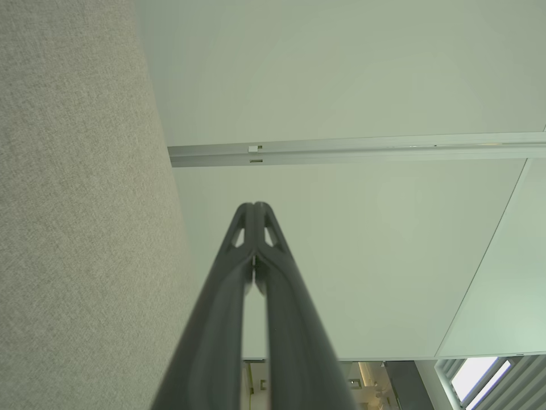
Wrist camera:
[request] Distance from point (386, 308) to point (31, 250)?
A) 118.0 cm
B) 68.3 cm
[reply] A
[request] What's the camera depth reading for point (431, 217)?
A) 62.6 cm
B) 88.5 cm
[reply] B
[request] Distance of point (344, 335) from the lens?
A) 60.4 cm
B) 118.2 cm
[reply] B
[request] Depth-wise, which is further back, point (157, 209) or point (340, 218)?
A) point (157, 209)
B) point (340, 218)
[reply] B
[request] Camera distance of point (31, 250)?
A) 15.3 cm
B) 26.2 cm
[reply] A
[request] How far away from the viewer does point (386, 308) sit?
A) 56.5 cm
B) 28.7 cm
C) 218.9 cm
D) 111.2 cm
[reply] D
